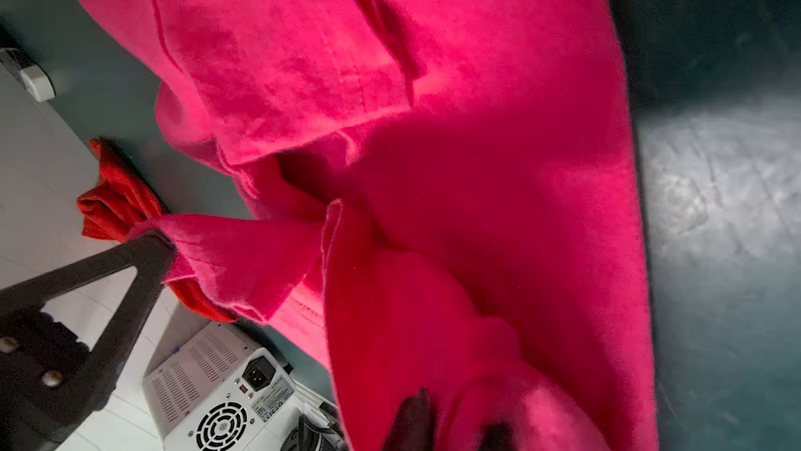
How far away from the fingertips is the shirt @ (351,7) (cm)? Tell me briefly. The separation between the fingertips and the shirt @ (351,7) measures 10.0 cm.
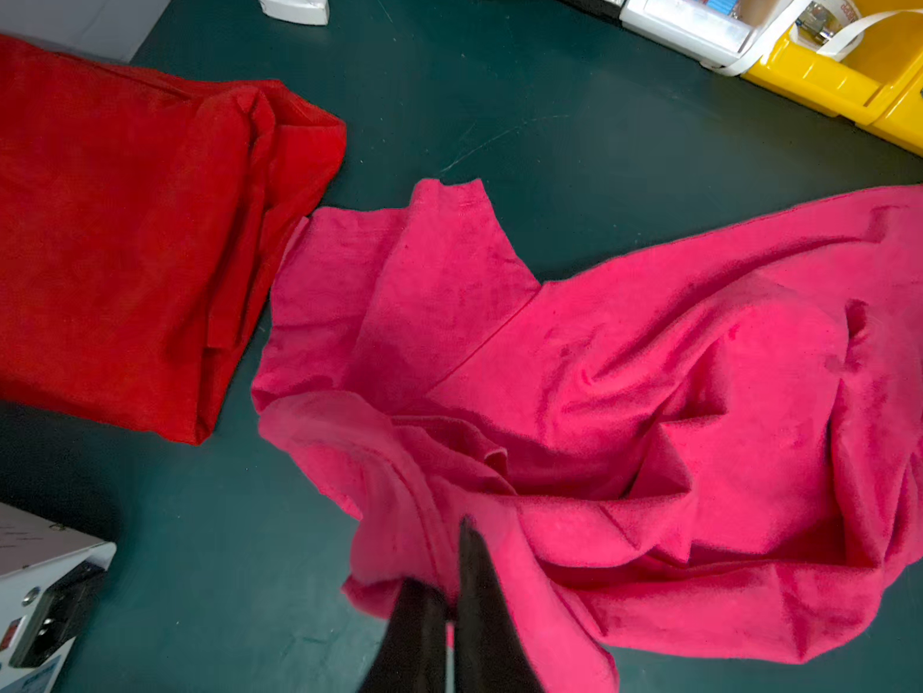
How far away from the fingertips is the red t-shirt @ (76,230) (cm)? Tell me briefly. The separation between the fingertips and the red t-shirt @ (76,230) measures 28.4 cm.
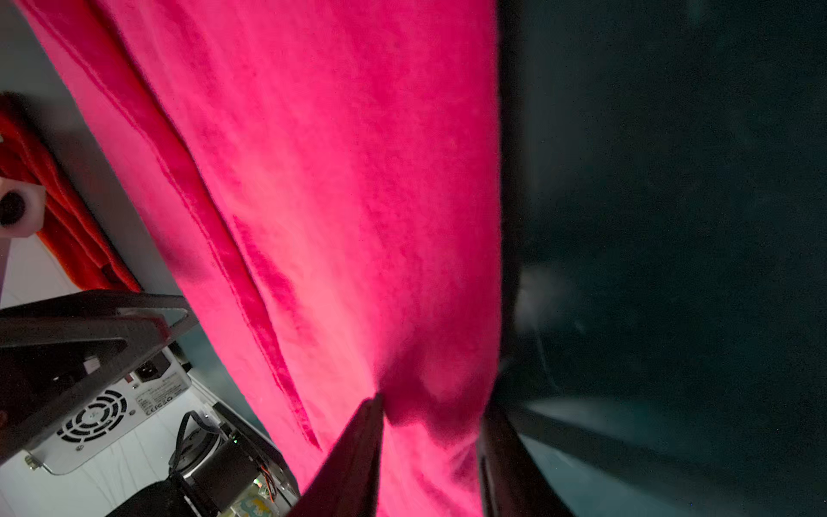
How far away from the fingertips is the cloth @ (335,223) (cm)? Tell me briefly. The separation between the fingertips and the cloth @ (335,223) measures 6.5 cm.
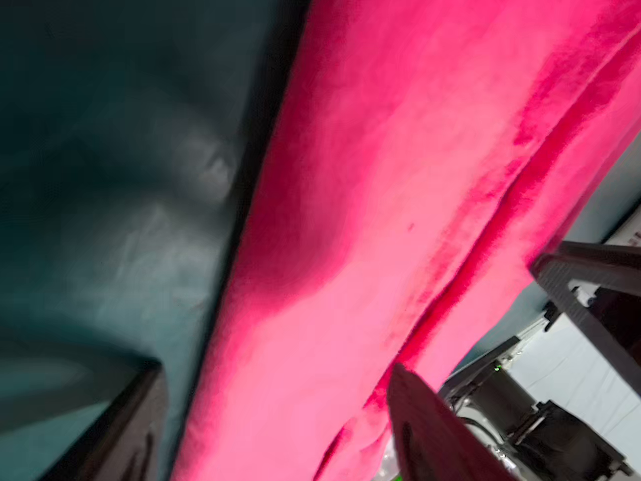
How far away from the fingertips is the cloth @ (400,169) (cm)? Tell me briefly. The separation between the fingertips and the cloth @ (400,169) measures 6.8 cm.
